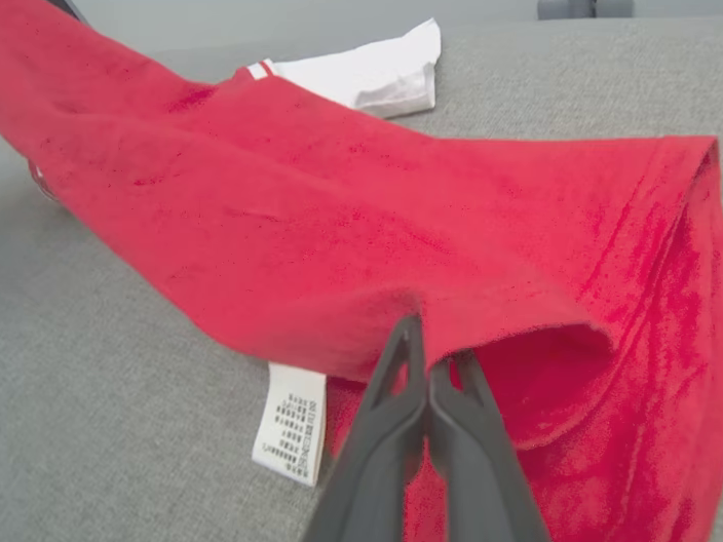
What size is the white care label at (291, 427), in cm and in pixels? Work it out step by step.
Real size ≈ 3.0 cm
Endpoints: (282, 475), (304, 370)
Size in pixels = √((304 − 282)² + (475 − 370)²) = 107 px
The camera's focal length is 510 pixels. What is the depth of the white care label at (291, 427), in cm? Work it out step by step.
Depth = focal length × real size / size in pixels = 510 × 3.0 / 107 = 14.3 cm
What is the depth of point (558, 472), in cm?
12.3
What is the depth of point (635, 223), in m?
0.156
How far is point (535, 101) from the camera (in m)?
0.236
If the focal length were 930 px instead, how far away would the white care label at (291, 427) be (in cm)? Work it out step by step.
Depth = focal length × real size / size in pixels = 930 × 3.0 / 107 = 26.1 cm
